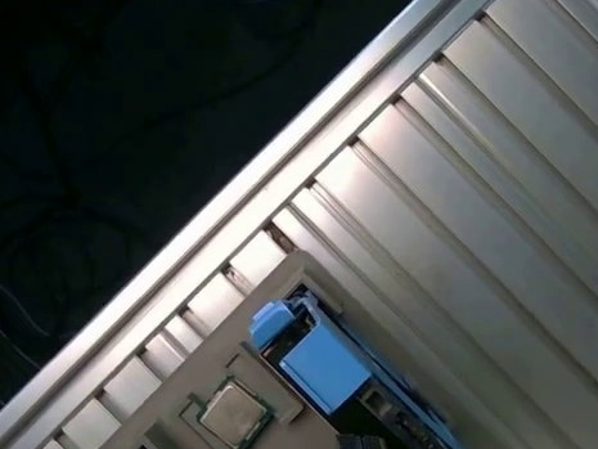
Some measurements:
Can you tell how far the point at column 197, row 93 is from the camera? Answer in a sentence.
The point at column 197, row 93 has a depth from the camera of 117.2 centimetres.
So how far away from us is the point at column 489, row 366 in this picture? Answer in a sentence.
The point at column 489, row 366 sits 32.5 centimetres from the camera.
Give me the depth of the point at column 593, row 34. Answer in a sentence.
From the viewpoint of this photo, the point at column 593, row 34 is 33.6 centimetres away.
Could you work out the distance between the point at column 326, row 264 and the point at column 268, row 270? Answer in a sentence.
distance from the point at column 326, row 264 to the point at column 268, row 270 is roughly 3.9 centimetres
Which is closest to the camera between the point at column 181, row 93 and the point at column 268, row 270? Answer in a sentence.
Of the point at column 181, row 93 and the point at column 268, row 270, nearest the camera position is the point at column 268, row 270.
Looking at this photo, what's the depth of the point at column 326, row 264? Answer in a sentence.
The camera is separated from the point at column 326, row 264 by 33.6 centimetres.
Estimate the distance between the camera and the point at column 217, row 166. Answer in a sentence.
Measured from the camera, the point at column 217, row 166 is 115.4 centimetres away.
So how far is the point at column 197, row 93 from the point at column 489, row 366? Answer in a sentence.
A string stretched from the point at column 197, row 93 to the point at column 489, row 366 would measure 99.4 centimetres.
